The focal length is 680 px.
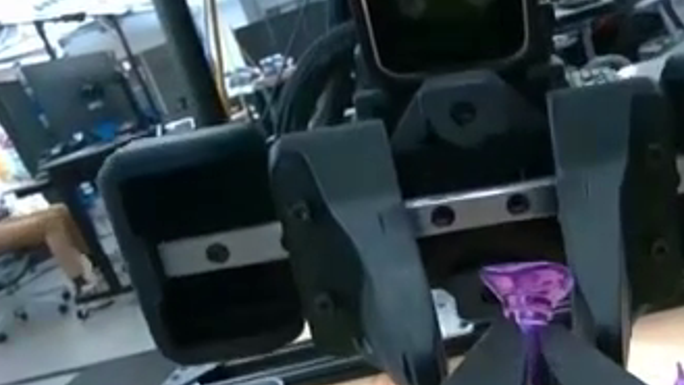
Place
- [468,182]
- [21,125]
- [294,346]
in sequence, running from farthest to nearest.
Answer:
[21,125]
[294,346]
[468,182]

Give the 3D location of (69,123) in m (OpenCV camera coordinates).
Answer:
(-1.600, -0.402, 4.452)

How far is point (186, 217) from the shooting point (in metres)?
0.187

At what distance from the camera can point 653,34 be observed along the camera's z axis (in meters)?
3.305

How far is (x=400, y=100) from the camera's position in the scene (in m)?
0.193

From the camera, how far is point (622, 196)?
137 mm

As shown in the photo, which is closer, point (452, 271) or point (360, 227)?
point (360, 227)

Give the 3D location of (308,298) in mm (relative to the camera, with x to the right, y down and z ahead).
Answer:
(-8, 27, 172)

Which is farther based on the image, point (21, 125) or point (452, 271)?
point (21, 125)

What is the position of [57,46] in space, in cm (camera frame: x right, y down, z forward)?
(-194.4, -100.6, 522.0)

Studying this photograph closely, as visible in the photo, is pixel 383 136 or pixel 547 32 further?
pixel 547 32

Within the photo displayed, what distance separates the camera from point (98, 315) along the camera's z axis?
4474 millimetres

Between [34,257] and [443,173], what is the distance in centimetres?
572.1

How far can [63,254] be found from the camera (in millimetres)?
4720

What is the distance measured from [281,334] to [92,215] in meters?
4.589

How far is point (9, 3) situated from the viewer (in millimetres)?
5135

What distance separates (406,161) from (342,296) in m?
0.041

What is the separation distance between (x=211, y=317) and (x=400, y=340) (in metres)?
0.092

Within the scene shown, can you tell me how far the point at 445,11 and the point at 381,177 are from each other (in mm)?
56

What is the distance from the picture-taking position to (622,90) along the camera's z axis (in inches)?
5.95

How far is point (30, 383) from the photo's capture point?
3710 millimetres

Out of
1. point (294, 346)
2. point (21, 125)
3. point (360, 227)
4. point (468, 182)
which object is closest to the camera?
point (360, 227)

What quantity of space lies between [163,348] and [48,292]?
5724 mm
